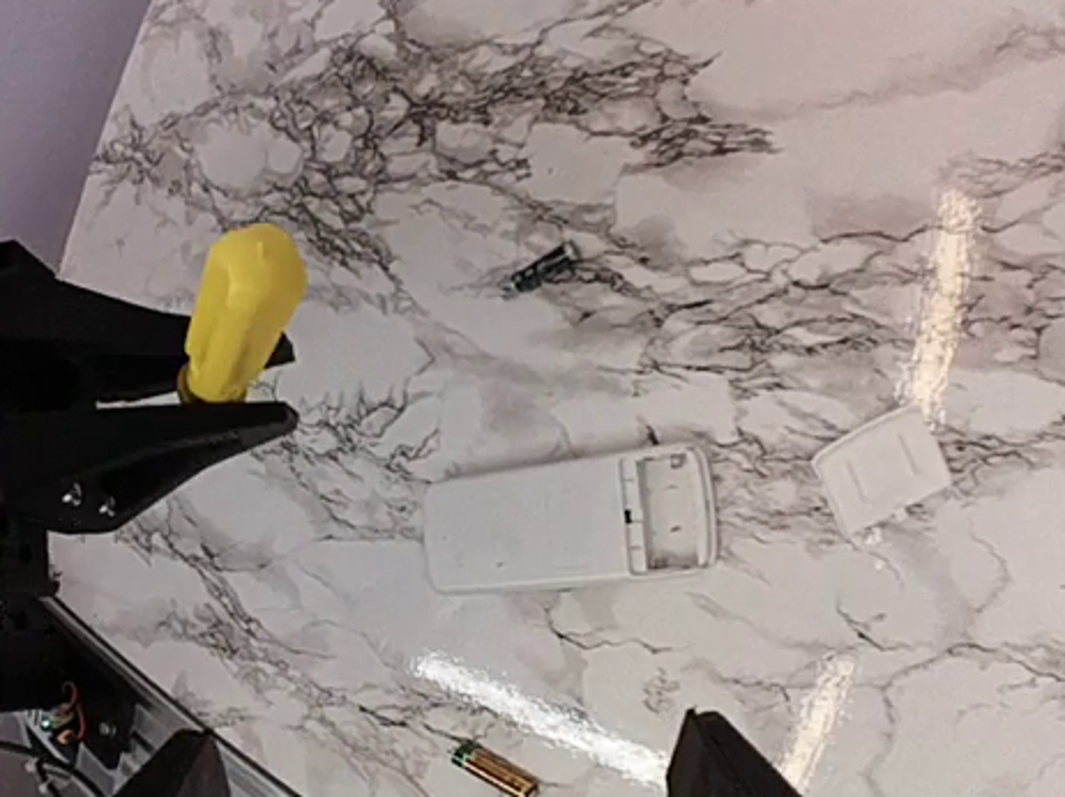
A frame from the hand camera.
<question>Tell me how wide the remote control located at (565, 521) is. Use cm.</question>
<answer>5.2 centimetres.</answer>
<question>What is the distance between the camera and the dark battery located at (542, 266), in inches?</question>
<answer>14.2 inches.</answer>
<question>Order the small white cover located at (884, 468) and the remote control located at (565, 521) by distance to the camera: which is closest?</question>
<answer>The small white cover.</answer>
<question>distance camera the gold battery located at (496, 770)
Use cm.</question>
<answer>33.2 centimetres.</answer>
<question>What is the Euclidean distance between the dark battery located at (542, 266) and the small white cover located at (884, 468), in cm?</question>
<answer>17.5 centimetres.</answer>
